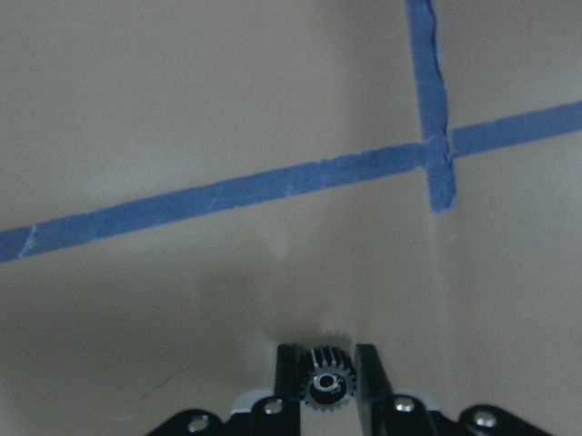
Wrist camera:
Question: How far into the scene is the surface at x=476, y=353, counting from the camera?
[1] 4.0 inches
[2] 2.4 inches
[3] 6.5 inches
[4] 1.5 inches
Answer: 3

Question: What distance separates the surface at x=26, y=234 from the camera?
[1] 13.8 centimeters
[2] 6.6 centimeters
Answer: 1

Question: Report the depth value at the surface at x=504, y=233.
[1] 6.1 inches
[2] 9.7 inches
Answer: 1

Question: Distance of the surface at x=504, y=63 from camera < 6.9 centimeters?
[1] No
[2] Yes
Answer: 1

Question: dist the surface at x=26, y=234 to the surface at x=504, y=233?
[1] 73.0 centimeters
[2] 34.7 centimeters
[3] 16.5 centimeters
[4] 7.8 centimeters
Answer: 3

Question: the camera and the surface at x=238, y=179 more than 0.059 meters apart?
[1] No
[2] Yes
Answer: 2

